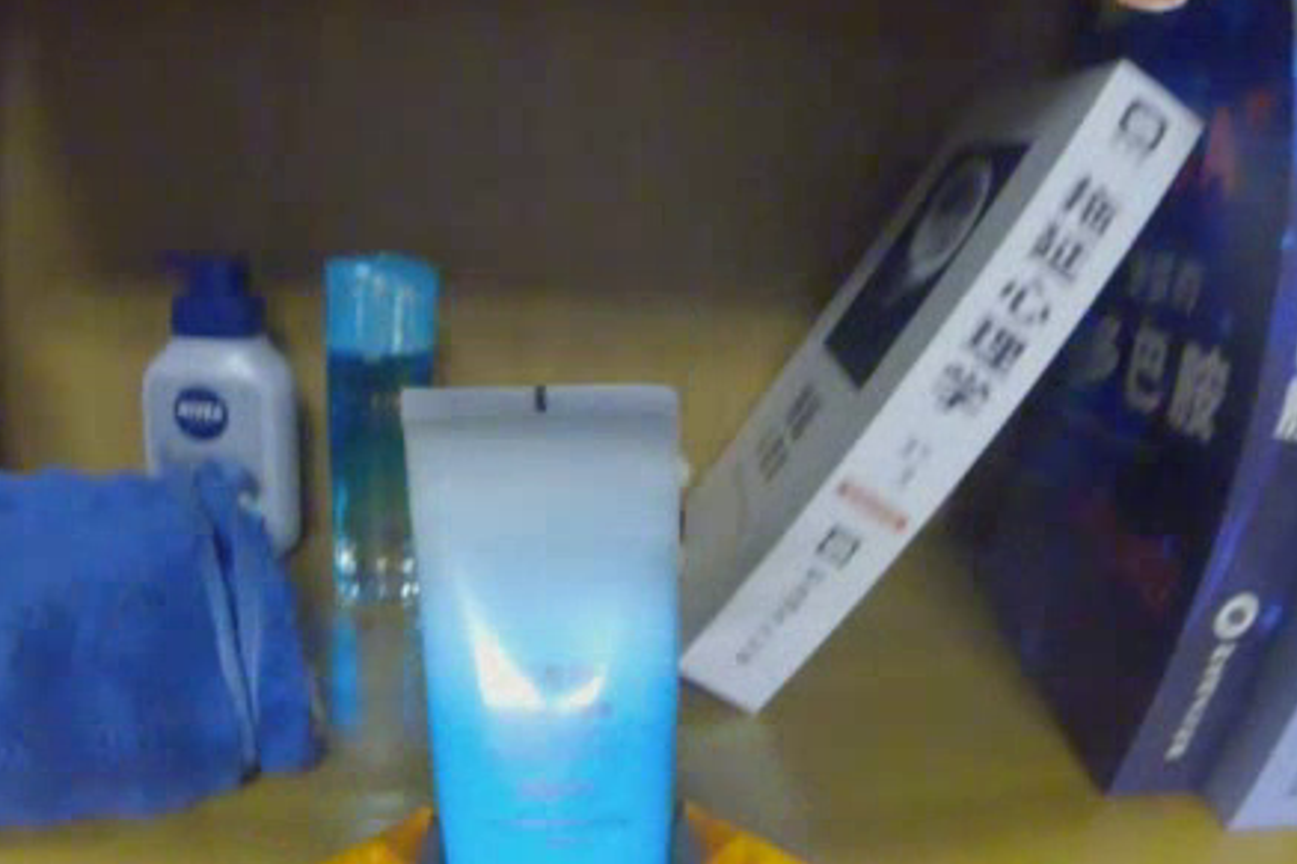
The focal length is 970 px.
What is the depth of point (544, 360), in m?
0.415
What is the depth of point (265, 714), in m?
0.224
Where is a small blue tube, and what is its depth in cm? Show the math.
Position in the image: (538, 455)
Endpoints: (431, 736), (674, 722)
Apparent size = √((674 − 431)² + (736 − 722)²) = 243 px
Actual size ≈ 3.2 cm
Distance from the camera = focal length × actual size ÷ apparent size = 970 × 3.2 ÷ 243 = 12.8 cm
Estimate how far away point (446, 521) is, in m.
0.124
